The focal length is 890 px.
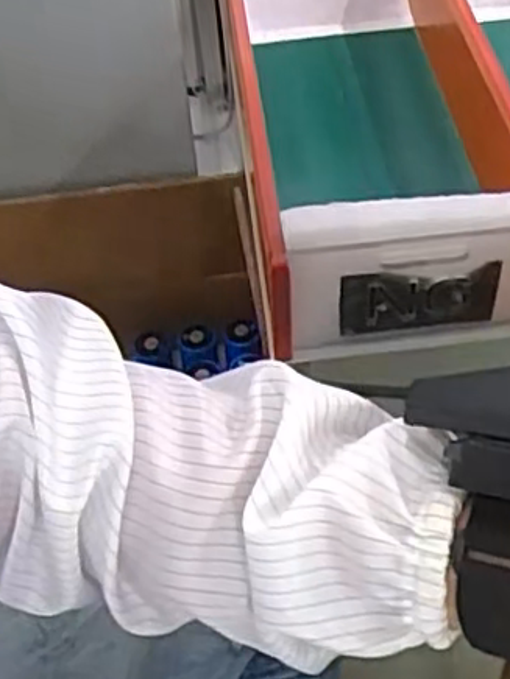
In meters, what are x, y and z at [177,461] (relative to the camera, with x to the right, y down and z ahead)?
(-0.028, 0.043, 0.328)

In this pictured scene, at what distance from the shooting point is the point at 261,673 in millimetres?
600

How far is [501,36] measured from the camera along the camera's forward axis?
0.84m

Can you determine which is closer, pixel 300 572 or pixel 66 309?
pixel 300 572

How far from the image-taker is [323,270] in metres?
0.54

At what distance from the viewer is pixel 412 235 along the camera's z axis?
52.1 cm

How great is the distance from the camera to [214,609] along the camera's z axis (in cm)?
32.8

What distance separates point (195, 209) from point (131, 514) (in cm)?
61.0

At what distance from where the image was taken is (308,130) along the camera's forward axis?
0.80 metres

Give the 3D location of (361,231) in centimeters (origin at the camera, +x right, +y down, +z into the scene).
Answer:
(6.2, -6.3, 51.7)

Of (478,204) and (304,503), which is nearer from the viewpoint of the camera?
(304,503)

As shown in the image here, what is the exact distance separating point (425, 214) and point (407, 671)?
2.271ft

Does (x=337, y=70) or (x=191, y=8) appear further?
(x=191, y=8)

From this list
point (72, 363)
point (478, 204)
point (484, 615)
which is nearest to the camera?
point (484, 615)

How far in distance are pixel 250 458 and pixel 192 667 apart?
29.7 cm

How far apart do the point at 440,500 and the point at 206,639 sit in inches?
12.11

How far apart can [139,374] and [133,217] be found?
0.59m

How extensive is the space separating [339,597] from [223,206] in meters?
0.63

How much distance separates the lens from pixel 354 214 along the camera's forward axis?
20.42 inches

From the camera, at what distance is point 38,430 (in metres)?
0.32

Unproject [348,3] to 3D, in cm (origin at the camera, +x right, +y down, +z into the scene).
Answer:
(9.2, -33.1, 85.3)

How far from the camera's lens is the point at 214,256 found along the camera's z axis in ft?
3.10

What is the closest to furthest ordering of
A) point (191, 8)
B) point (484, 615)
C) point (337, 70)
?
1. point (484, 615)
2. point (337, 70)
3. point (191, 8)
